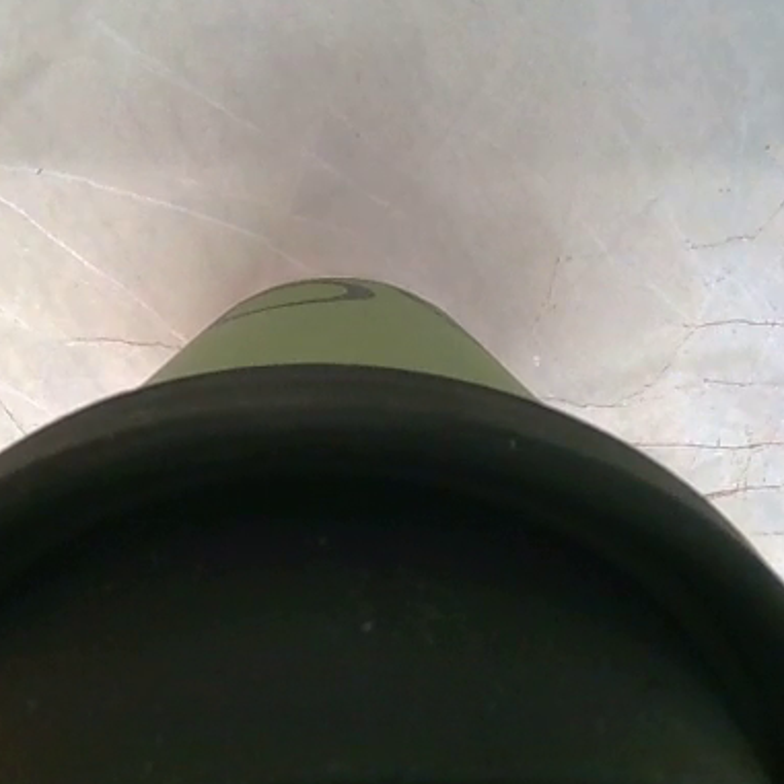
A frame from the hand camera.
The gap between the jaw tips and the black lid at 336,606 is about 0.048 m.
